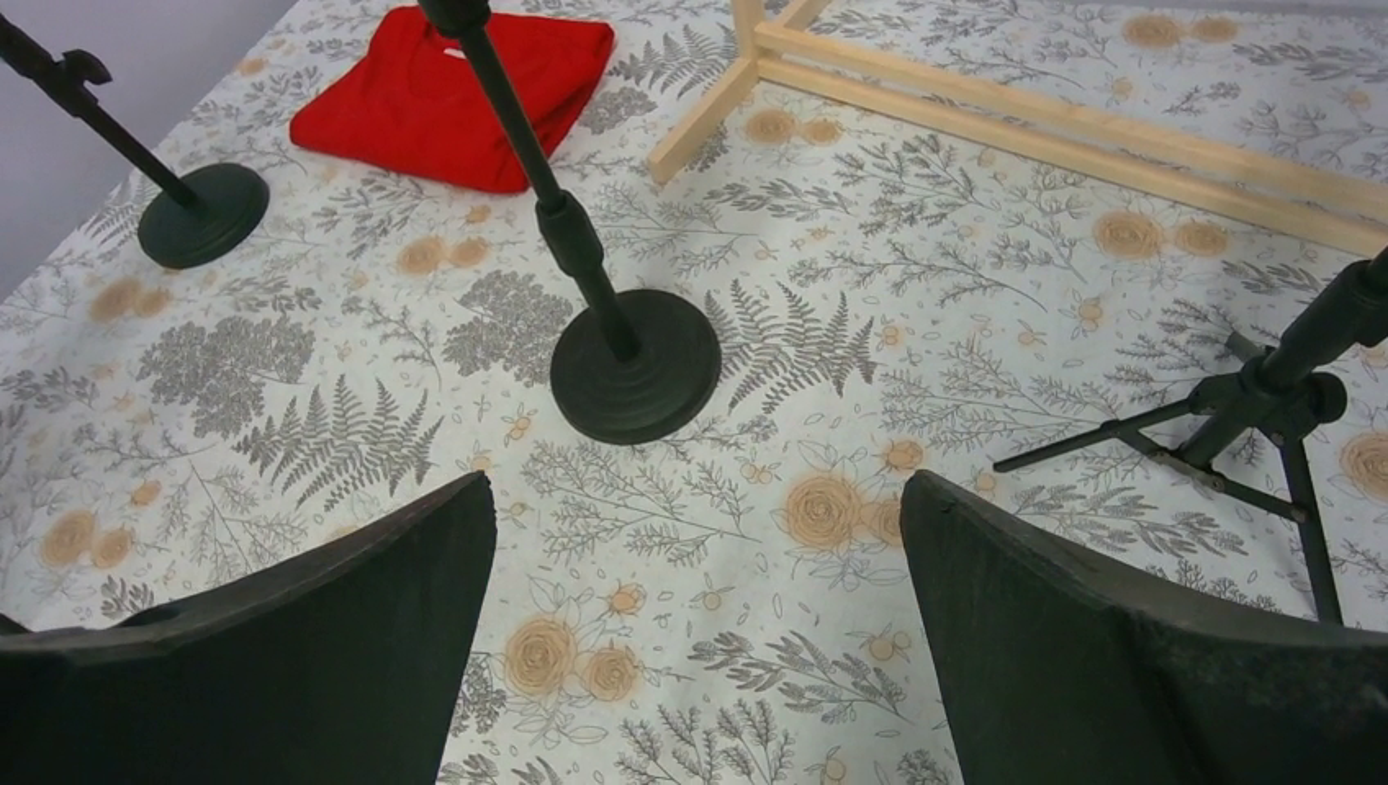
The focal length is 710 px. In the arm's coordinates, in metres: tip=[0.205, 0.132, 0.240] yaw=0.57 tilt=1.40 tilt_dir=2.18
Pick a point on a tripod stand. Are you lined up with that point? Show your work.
Tripod stand: pixel (1279, 399)
Going straight down, the gripper lands at: (793, 668)
Offset right in the image ≈ 0.208 m
Offset up in the image ≈ 0.082 m
Image right, in the arm's axes = (cos(yaw), sin(yaw)) = (cos(0.57), sin(0.57)) = (0.842, 0.540)
Image up, in the arm's axes = (-sin(yaw), cos(yaw)) = (-0.540, 0.842)
Move = offset right × image right + offset up × image up = 0.208 × (0.842, 0.540) + 0.082 × (-0.540, 0.842) = (0.131, 0.181) m
Goal = tip + move = (0.205, 0.132) + (0.131, 0.181) = (0.336, 0.313) m
Distance to move = √(0.131² + 0.181²) = 0.223 m
Lined up (within 0.02 m)? 0.223 ≥ 0.02, so no
